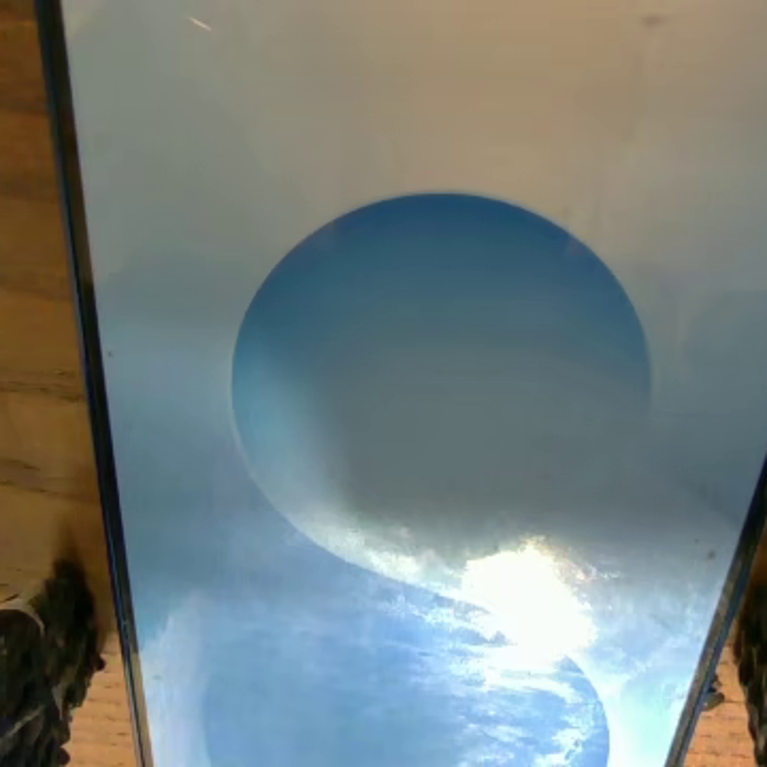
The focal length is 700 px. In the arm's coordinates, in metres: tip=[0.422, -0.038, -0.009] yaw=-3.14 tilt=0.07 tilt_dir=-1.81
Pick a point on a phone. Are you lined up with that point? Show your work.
Phone: at (465, 224)
Where the gripper would land: (414, 629)
Offset right in the picture: about 0.005 m
Offset up in the picture: about 0.056 m
Picture right, in the arm's axes = (cos(yaw), sin(yaw)) = (cos(-3.14), sin(-3.14)) = (-1.000, -0.002)
Picture up, in the arm's axes = (-sin(yaw), cos(yaw)) = (0.002, -1.000)
Move = offset right * picture right + offset up * picture up = 0.005 * (-1.000, -0.002) + 0.056 * (0.002, -1.000) = (-0.005, -0.056) m
Goal = tip + move = (0.422, -0.038) + (-0.005, -0.056) = (0.417, -0.094) m
Length of the move = sqrt((-0.005)^2 + (-0.056)^2) = 0.056 m
Lined up (within 0.02 m)? 0.056 >= 0.02, so no
